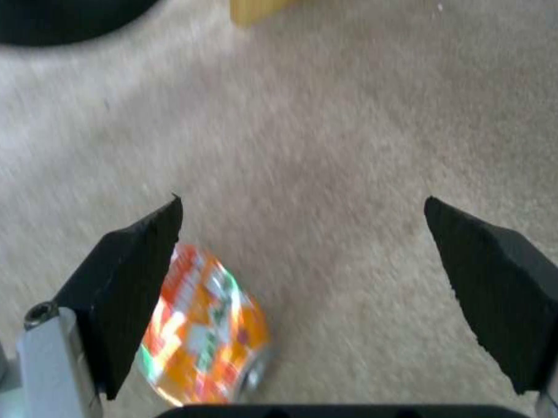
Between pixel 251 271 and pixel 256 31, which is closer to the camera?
pixel 251 271

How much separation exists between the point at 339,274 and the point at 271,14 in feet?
1.210

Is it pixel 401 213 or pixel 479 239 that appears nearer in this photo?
pixel 479 239

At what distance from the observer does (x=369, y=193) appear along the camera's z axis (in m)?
0.375

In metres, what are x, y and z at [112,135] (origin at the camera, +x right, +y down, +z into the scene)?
(-0.221, -0.074, 0.397)

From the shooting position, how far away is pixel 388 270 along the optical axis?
332mm

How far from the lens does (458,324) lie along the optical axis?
0.310 m

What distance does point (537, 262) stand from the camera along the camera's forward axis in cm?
8.3

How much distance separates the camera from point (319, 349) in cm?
28.9

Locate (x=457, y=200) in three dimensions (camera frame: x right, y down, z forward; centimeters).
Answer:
(22.6, -0.8, 37.5)

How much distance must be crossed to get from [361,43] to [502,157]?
0.827 ft

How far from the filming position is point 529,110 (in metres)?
0.459

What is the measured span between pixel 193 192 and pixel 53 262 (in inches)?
6.24

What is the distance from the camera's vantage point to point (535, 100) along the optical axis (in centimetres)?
46.9

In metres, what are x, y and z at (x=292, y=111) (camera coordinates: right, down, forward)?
(0.019, -0.104, 0.423)

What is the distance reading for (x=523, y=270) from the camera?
80 millimetres

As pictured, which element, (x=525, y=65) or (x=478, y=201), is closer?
(x=478, y=201)

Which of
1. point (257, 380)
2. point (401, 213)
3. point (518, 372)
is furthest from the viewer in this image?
point (401, 213)

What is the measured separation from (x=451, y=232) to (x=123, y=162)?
0.379 m

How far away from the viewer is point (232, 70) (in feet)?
1.493

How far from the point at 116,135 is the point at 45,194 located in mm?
97

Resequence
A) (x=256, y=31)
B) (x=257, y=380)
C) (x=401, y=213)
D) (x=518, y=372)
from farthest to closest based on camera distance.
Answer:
(x=256, y=31), (x=401, y=213), (x=257, y=380), (x=518, y=372)

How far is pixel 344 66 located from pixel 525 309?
44.3 cm
